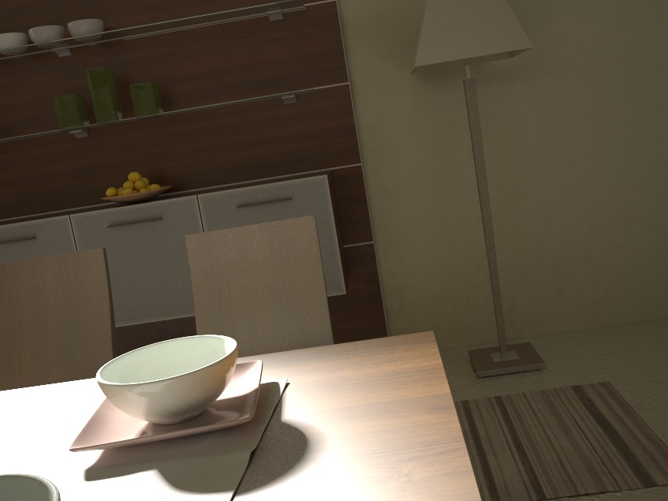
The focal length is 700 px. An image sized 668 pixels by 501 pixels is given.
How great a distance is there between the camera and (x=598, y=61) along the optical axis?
341cm

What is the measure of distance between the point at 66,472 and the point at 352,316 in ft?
8.77

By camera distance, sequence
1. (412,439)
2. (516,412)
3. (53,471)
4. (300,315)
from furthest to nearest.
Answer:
(516,412)
(300,315)
(53,471)
(412,439)

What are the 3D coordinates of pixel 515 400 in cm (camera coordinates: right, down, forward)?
(76, 63, 294)

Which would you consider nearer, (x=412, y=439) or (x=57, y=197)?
(x=412, y=439)

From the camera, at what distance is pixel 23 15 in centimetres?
349

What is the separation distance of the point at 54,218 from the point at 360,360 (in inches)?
95.5

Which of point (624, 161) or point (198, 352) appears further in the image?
point (624, 161)

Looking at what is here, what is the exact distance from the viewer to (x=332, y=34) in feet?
11.2

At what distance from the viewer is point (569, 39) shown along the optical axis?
3.40 meters

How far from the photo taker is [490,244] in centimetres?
327

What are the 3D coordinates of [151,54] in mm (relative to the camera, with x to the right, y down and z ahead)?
(-910, -981, 3488)

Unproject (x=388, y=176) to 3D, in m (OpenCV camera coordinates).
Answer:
(0.28, -0.38, 3.57)

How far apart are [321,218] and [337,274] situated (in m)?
0.27

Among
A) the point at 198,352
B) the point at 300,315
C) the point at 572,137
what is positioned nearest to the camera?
the point at 198,352

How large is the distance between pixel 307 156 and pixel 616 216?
5.25 feet

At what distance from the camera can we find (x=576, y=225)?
3560 mm

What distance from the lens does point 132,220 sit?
10.8ft

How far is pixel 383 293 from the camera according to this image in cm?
368

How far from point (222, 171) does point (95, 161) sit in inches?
25.7

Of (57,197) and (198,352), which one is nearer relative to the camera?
(198,352)

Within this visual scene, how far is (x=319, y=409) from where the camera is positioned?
1144 mm

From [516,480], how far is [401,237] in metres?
1.57
